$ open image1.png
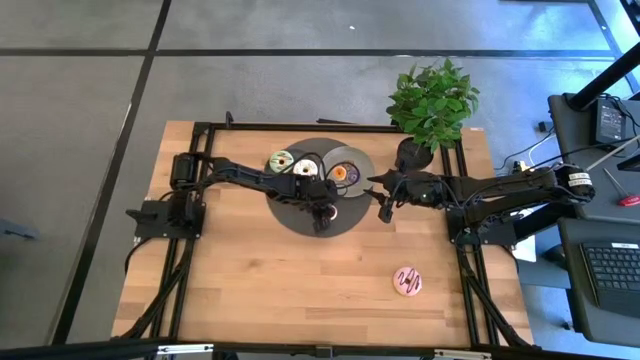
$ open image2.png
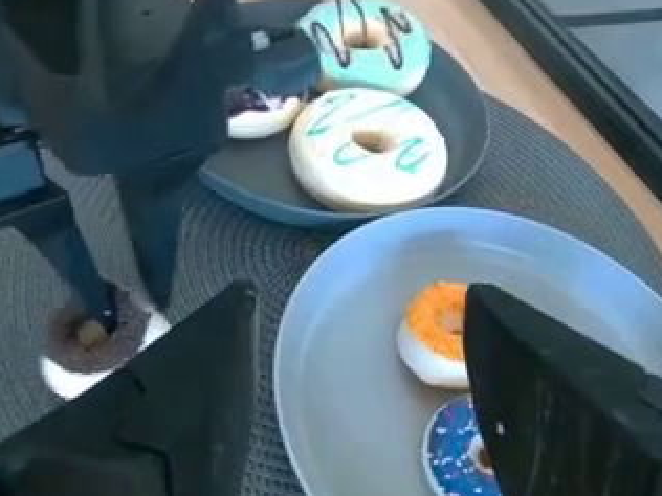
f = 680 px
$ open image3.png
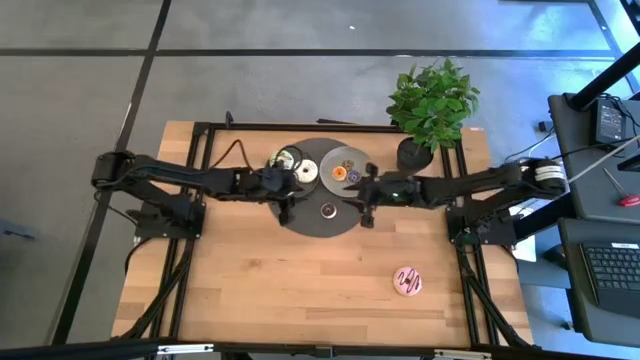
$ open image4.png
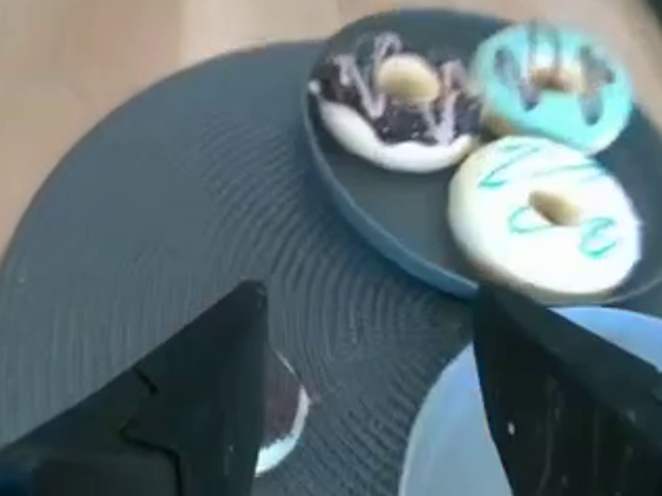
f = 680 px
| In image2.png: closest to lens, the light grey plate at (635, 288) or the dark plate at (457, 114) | the light grey plate |
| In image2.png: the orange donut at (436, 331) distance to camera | 11 inches |
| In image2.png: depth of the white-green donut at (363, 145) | 14 inches |
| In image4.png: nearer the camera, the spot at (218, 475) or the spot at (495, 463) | the spot at (218, 475) |
